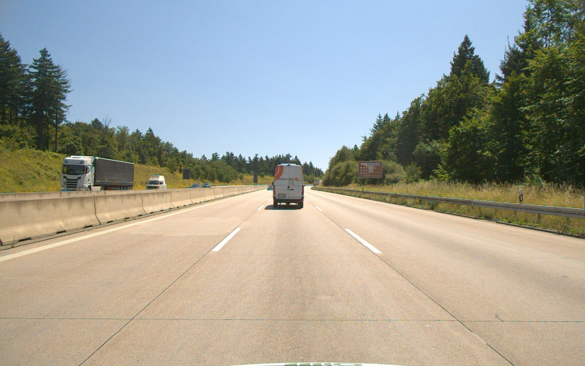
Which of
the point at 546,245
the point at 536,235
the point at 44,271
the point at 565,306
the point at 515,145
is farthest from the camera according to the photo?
the point at 515,145

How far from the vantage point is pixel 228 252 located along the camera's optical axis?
35.0 ft

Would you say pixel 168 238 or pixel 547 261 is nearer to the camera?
pixel 547 261

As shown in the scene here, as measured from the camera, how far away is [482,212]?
2350 centimetres

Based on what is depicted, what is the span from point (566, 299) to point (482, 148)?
4781 cm

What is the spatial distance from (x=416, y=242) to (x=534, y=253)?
292 cm

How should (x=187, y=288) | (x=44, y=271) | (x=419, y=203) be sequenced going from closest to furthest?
1. (x=187, y=288)
2. (x=44, y=271)
3. (x=419, y=203)

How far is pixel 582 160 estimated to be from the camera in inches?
1350

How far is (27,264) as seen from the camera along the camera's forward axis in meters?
8.80

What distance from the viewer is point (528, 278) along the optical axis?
26.3ft

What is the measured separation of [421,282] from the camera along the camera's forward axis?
7.68m

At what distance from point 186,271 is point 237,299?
7.62 feet

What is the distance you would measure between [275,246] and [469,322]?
677cm

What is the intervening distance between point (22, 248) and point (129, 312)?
6.79 m

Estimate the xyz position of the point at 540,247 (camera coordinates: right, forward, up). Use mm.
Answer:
(5888, 11909, -1563)

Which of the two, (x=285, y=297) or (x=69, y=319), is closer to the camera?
(x=69, y=319)

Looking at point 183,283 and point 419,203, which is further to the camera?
point 419,203

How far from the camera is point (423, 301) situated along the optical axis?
633 centimetres

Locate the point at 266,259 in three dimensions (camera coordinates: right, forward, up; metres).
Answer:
(-0.62, 9.88, -1.51)

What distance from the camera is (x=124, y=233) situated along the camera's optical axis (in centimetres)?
1450

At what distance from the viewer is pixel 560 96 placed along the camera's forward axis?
3859cm

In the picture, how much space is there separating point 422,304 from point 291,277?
2364 mm

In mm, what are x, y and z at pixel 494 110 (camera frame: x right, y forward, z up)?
(24559, 61083, 8171)
